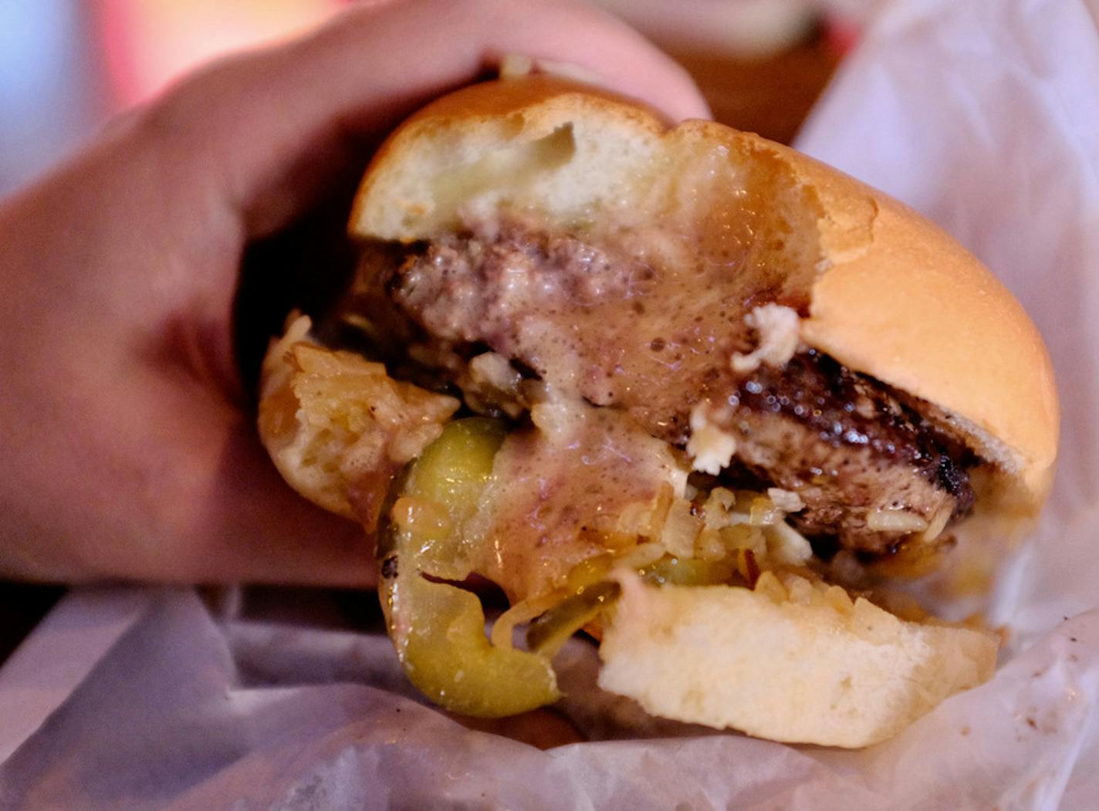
Can you estimate how wide the burger actually is? Report lengths in cm. No need to be exact. Spell it out. Answer: nine centimetres
Can you measure the green pickle slice @ 446,606 to the bottom bun @ 784,658? Report lengths in cm. No need to be exact. Spell it out. Answer: four centimetres
Camera distance of the bottom bun @ 784,658? Report lengths in cm. No need to be exact. Spell it out. Answer: fifteen centimetres
